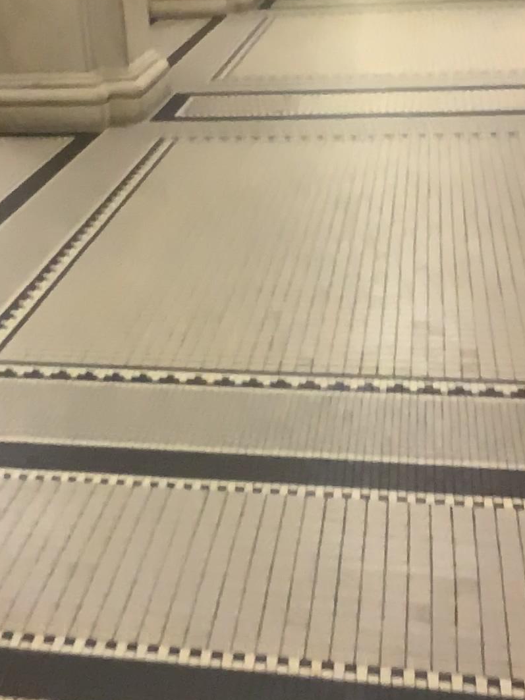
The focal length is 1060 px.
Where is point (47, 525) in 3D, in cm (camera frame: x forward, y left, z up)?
(229, 47, -38)

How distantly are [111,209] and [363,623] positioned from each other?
8.53 ft

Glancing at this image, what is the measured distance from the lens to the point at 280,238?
3.84 metres

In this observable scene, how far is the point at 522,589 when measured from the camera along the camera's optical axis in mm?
2048

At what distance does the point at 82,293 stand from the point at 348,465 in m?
1.33

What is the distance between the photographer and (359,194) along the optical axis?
169 inches

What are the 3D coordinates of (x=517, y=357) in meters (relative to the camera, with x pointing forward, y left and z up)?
(2.95, -0.70, -0.02)

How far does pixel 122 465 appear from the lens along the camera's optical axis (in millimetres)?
2495

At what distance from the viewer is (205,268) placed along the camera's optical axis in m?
3.60

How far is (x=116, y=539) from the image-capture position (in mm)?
2230

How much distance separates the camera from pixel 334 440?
257 centimetres

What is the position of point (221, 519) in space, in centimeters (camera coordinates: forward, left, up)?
(229, 9, -37)

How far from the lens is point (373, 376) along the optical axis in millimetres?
2863

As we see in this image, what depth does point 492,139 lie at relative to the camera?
488 centimetres
